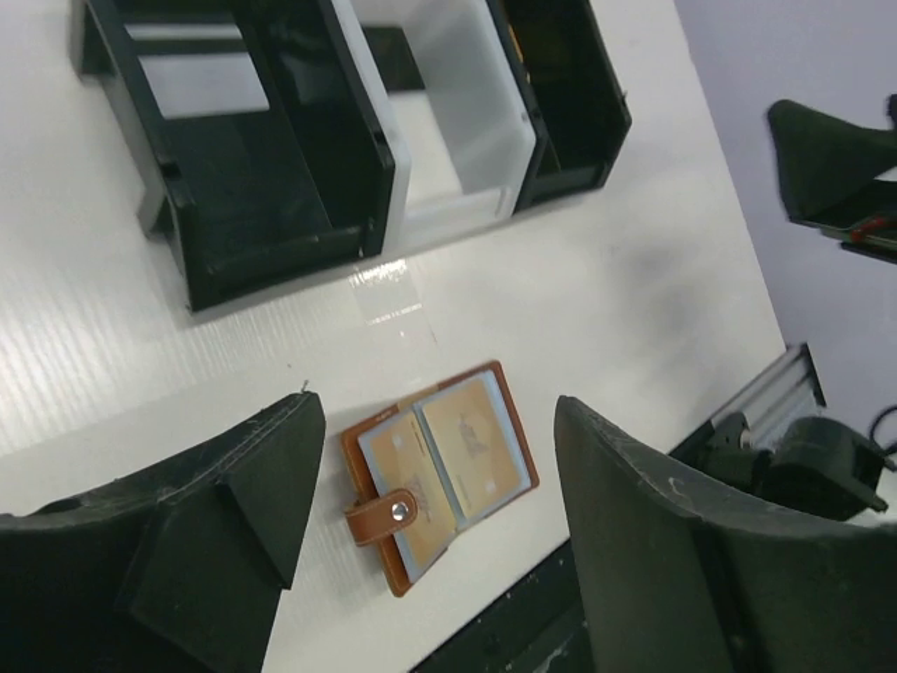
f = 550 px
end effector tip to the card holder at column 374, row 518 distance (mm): 173
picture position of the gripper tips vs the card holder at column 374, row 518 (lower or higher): higher
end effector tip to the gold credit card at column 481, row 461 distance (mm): 250
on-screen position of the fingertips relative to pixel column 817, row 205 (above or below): below
